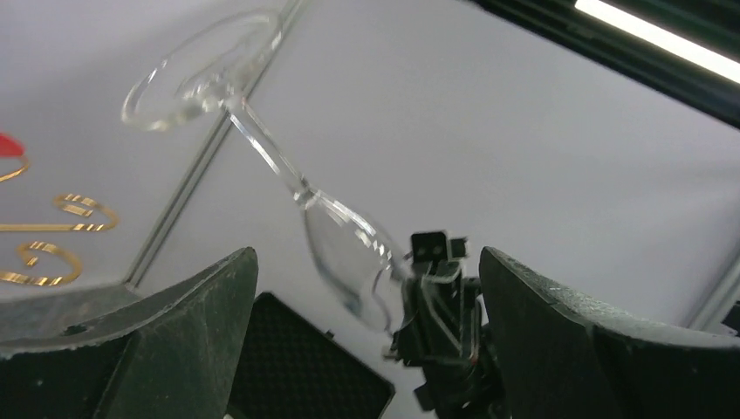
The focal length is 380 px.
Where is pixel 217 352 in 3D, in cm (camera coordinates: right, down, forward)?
(-4.5, 4.0, 10.6)

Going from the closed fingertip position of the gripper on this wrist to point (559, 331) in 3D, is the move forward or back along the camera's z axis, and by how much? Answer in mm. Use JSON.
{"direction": "back", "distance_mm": 65}

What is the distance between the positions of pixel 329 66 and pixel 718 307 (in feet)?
2.87

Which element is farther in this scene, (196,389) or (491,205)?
(491,205)

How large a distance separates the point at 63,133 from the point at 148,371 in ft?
2.30

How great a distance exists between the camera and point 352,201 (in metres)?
0.81

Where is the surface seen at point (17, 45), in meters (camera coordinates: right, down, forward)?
(-0.464, -0.214, 0.485)

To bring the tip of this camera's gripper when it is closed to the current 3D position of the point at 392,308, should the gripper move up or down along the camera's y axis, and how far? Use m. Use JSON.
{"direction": "down", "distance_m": 0.052}

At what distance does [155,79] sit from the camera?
2.195ft

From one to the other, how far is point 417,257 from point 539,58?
1.845ft

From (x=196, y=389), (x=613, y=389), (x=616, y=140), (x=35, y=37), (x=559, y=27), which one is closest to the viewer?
(x=613, y=389)

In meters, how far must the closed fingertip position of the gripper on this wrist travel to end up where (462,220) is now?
0.64

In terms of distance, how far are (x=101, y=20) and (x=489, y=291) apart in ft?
2.24

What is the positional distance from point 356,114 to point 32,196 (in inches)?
23.12

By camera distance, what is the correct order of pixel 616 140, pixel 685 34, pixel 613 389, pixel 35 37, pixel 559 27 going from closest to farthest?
pixel 613 389 < pixel 35 37 < pixel 616 140 < pixel 685 34 < pixel 559 27

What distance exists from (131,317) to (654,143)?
2.787 feet

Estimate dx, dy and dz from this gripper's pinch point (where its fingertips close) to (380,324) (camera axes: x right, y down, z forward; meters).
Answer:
(0.005, 0.066, 0.131)

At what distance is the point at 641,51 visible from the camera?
2114mm

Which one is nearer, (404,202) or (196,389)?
(196,389)

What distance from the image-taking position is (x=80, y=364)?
56mm

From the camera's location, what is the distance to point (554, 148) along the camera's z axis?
73.0 cm

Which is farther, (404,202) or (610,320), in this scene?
(404,202)

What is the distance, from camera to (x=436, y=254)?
40.5cm

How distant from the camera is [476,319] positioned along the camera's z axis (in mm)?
339

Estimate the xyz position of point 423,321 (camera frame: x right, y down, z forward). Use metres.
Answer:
(0.036, 0.083, 0.282)

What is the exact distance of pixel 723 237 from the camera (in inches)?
26.17

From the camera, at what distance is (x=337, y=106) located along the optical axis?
0.83 meters
